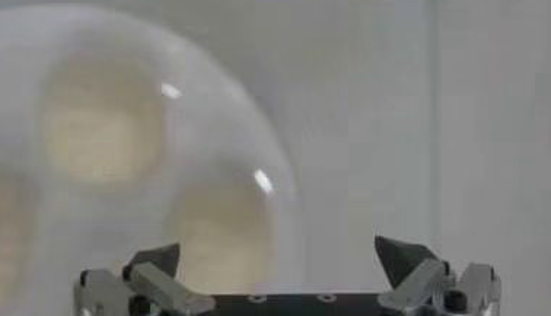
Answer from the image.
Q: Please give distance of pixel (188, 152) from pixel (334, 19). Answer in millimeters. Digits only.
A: 206
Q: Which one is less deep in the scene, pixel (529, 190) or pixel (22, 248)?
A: pixel (22, 248)
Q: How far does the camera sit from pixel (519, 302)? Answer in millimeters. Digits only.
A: 457
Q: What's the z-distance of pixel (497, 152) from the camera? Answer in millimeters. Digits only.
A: 485
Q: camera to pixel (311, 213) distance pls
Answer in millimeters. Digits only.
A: 430
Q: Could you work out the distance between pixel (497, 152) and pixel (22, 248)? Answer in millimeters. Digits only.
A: 428
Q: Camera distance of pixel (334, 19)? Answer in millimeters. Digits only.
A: 468
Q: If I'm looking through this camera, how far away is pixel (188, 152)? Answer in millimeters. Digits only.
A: 368
